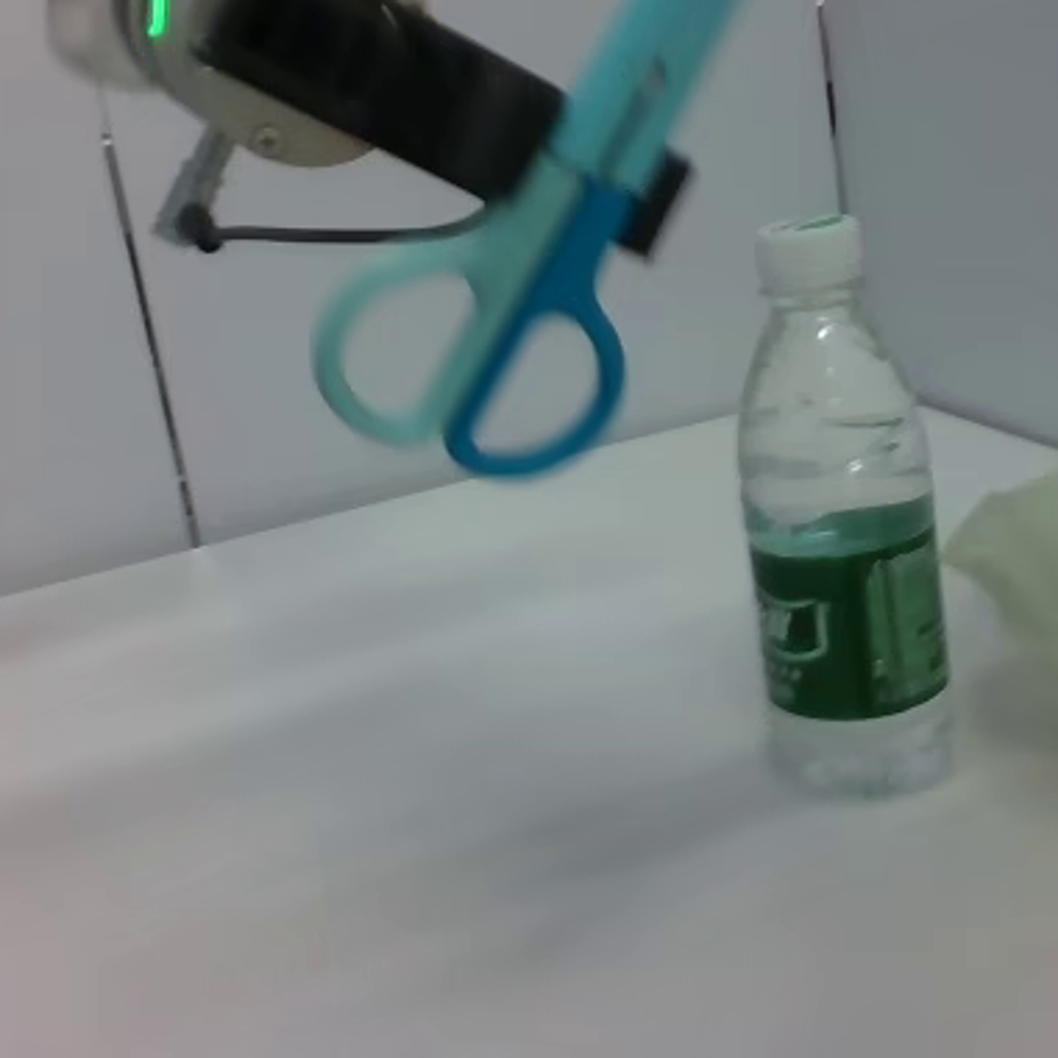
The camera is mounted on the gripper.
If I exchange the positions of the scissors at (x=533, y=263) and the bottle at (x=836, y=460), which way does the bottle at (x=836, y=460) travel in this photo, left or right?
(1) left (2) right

(1)

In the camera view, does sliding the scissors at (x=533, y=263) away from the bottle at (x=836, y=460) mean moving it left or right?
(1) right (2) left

(2)

